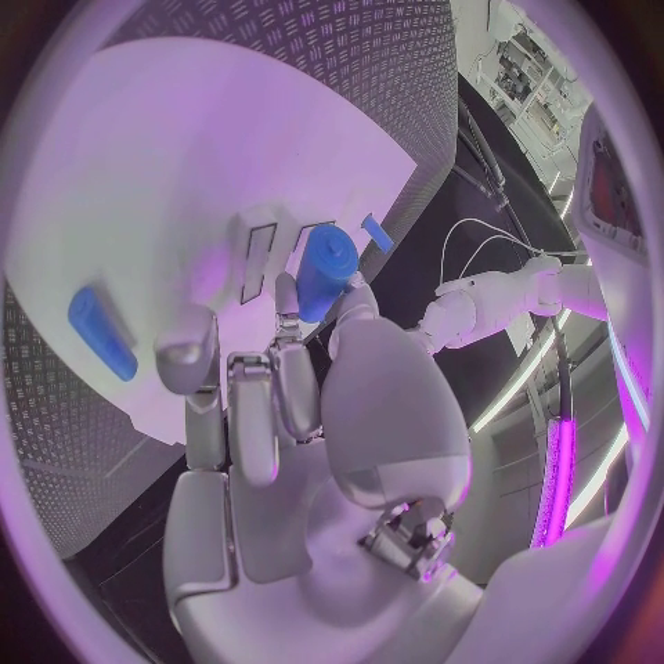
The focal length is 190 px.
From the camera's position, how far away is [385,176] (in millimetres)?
179

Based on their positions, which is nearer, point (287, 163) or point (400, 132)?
point (287, 163)

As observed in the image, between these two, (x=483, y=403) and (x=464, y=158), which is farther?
(x=483, y=403)

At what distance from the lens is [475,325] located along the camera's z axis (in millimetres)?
298

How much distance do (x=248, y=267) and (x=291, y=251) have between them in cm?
3.2

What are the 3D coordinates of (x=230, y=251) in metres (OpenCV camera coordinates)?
(-0.057, -0.038, 0.097)

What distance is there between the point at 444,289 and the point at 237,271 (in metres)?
0.370

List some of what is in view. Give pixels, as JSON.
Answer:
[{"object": "board", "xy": [166, 166]}]

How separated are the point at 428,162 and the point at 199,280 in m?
0.368

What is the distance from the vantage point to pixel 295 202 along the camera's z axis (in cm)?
11.2

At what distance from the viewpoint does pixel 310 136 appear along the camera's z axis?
0.269 ft

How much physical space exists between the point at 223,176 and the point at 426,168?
0.359 meters

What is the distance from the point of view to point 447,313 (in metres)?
0.303

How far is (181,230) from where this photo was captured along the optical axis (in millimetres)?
64

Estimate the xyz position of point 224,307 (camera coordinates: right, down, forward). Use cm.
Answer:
(-7.7, -1.4, 12.8)

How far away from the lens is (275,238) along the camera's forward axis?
0.107 m

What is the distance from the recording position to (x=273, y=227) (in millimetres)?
98

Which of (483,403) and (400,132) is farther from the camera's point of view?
(483,403)
